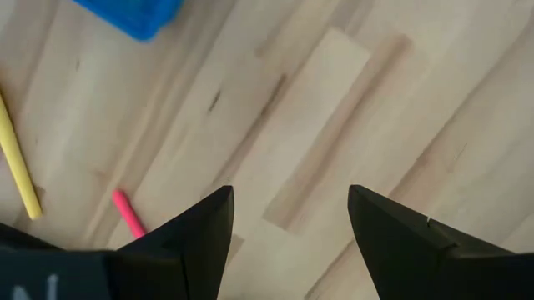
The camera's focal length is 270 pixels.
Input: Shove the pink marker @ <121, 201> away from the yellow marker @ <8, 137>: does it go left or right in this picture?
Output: right
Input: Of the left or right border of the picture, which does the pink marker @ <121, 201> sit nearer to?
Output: left
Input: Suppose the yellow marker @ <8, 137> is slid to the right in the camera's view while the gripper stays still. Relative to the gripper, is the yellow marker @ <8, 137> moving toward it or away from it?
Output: toward it
